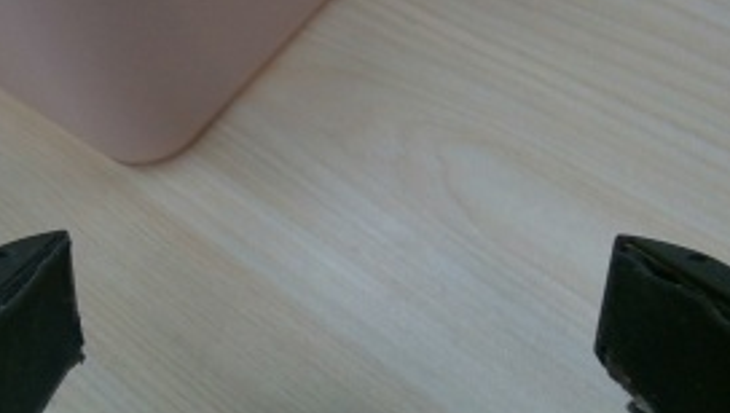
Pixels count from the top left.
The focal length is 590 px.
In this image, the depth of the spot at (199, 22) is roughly 159 mm.
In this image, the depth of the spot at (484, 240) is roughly 173 mm.
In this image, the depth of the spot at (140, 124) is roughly 161 mm.
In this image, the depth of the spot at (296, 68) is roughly 200 mm.
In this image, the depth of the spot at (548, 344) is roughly 160 mm.
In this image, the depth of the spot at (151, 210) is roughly 168 mm.
